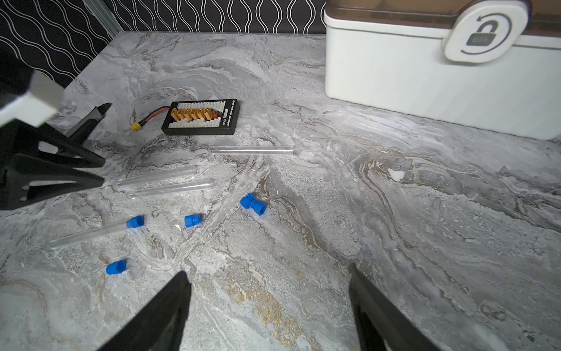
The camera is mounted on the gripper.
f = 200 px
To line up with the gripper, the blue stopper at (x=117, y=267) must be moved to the right in this image.
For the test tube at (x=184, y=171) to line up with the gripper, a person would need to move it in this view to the right.
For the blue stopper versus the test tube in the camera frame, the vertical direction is down.
